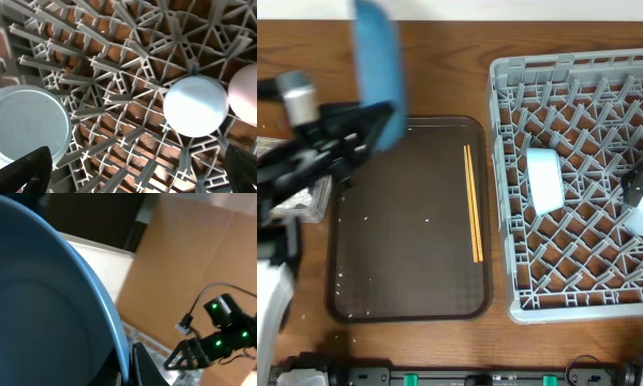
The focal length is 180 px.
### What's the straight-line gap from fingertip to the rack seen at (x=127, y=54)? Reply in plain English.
It's 8.9 inches.

